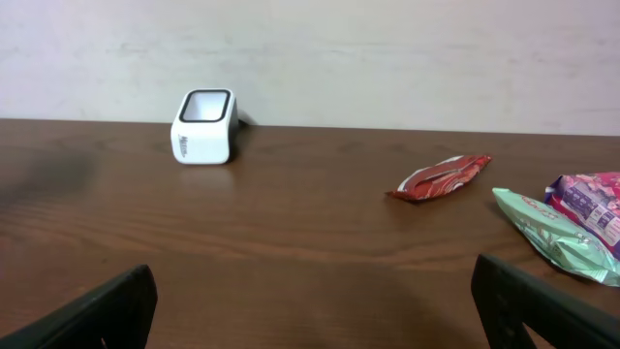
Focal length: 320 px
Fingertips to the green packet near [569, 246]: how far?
29.4 centimeters.
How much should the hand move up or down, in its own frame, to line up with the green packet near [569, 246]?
10.1 centimeters down.
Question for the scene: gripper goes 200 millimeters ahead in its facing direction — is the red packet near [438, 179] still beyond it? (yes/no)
Yes.
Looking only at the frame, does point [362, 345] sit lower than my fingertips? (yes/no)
Yes.
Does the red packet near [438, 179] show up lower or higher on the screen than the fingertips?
Higher.
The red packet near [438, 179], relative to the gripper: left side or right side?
Right.
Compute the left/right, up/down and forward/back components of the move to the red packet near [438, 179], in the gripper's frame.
16.7 centimeters right, 10.4 centimeters down, 29.4 centimeters forward.
